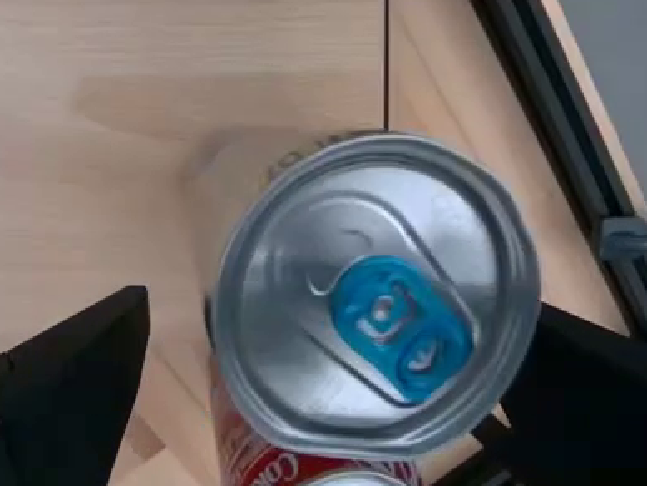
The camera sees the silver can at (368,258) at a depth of 8.3 centimetres.
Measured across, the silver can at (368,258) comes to 5.2 centimetres.
